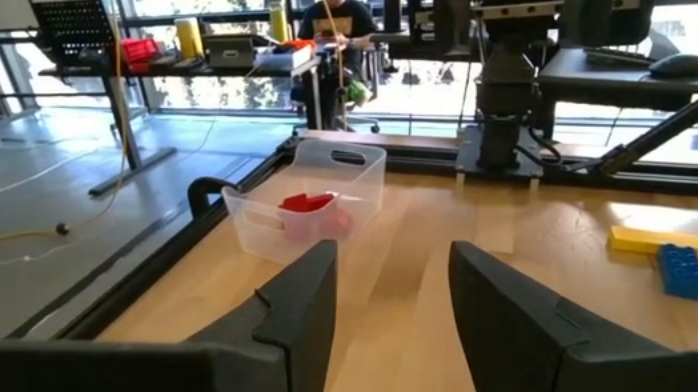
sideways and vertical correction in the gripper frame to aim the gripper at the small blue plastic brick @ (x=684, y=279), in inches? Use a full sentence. The alignment correction needed for the small blue plastic brick @ (x=684, y=279) in the gripper's frame is 12.5 in to the right and 6.8 in down.
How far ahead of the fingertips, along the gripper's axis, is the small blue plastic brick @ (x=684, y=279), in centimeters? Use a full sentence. The remaining forward travel before the fingers are even with the small blue plastic brick @ (x=684, y=279) is 26.8 cm.
